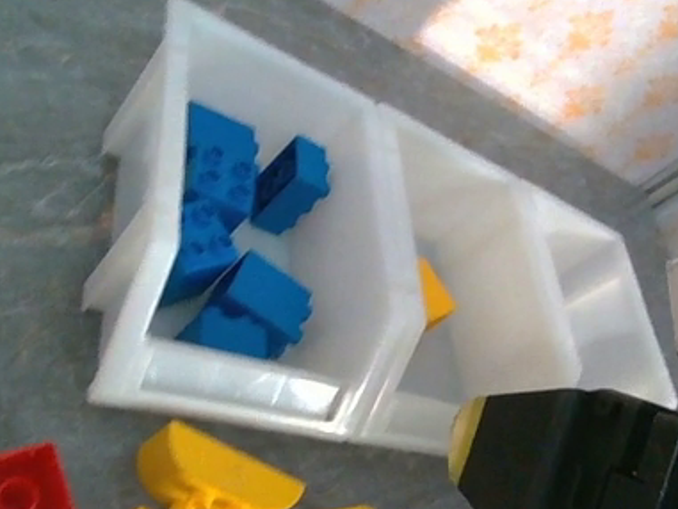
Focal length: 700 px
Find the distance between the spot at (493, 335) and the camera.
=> 428 millimeters.
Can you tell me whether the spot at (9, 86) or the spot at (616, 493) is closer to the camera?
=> The spot at (616, 493).
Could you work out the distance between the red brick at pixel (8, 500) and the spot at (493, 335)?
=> 282 millimeters.
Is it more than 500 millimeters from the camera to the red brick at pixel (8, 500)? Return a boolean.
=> False
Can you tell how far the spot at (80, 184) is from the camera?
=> 348 millimeters.
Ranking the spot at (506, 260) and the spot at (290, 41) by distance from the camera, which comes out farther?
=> The spot at (290, 41).
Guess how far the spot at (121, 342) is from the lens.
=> 265 millimeters.
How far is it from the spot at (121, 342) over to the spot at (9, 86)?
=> 161 millimeters.
